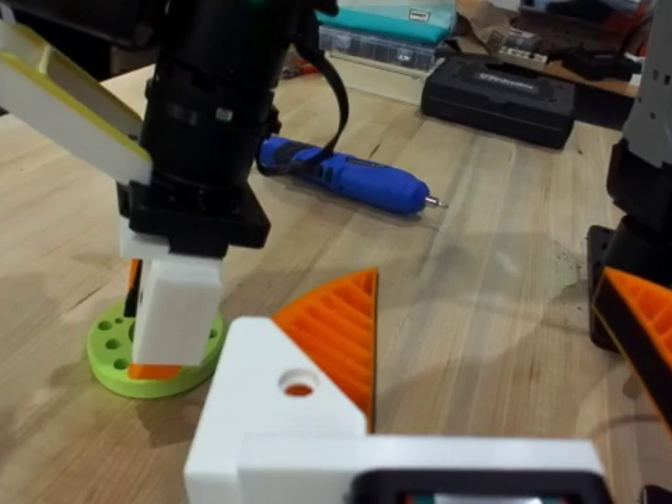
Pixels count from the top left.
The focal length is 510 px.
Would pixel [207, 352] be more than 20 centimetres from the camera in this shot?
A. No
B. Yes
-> B.
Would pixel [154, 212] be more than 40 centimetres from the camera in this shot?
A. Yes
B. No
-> B.
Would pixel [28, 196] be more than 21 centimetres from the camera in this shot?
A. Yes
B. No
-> A.
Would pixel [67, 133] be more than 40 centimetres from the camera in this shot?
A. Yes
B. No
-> B.
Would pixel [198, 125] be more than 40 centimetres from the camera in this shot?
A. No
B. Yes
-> A.
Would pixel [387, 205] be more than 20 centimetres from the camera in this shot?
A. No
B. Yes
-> B.
